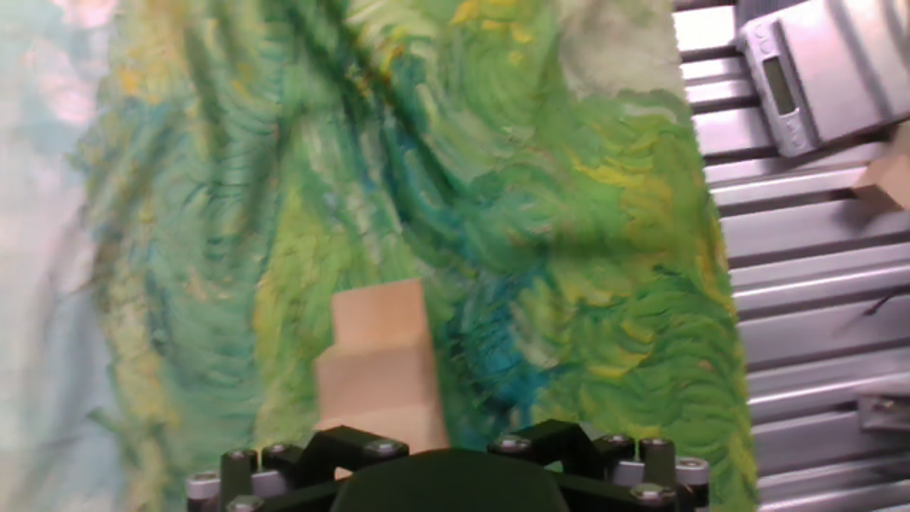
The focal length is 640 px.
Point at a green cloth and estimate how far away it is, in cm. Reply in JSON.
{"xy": [339, 144], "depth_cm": 46.5}
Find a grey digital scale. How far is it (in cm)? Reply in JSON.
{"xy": [826, 49], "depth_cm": 46.8}
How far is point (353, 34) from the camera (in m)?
0.461
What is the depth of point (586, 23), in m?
0.476
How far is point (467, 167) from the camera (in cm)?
47.0
